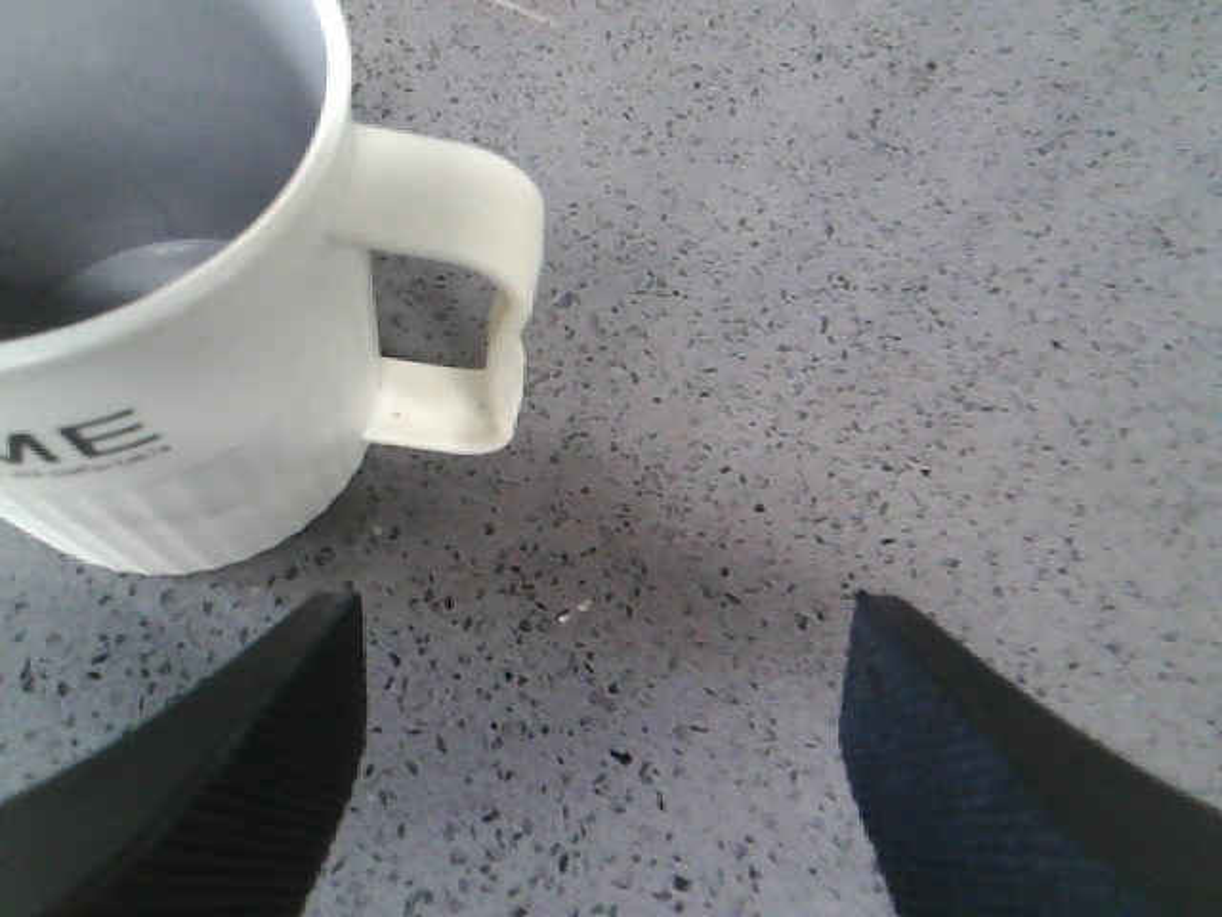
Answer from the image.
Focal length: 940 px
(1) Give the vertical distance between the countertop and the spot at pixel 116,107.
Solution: 1.7 in
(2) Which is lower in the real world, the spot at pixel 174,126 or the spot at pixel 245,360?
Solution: the spot at pixel 174,126
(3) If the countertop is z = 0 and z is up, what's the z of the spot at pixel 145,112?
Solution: 1.7 in
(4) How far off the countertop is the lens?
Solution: 7.6 in
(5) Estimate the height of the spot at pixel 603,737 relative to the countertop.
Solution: 0.0 in
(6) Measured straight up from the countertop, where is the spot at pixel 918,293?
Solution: 0.0 in
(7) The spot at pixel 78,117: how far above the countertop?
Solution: 1.7 in
